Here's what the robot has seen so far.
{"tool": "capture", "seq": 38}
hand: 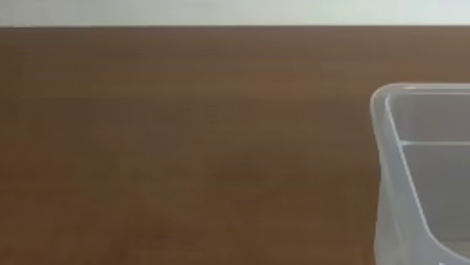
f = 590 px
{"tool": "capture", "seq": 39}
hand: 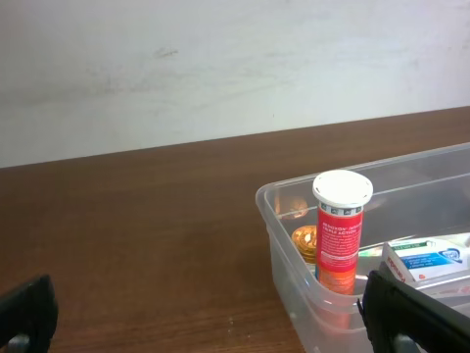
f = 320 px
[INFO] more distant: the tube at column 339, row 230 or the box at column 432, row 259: the box
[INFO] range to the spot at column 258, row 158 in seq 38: 43.3 cm
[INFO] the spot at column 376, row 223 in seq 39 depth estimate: 35.6 cm
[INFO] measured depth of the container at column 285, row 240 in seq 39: 22.8 cm
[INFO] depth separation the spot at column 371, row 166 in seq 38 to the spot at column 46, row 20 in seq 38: 22.5 cm
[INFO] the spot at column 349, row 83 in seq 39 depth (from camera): 62.5 cm
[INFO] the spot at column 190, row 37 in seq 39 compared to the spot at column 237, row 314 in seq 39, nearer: the spot at column 237, row 314 in seq 39
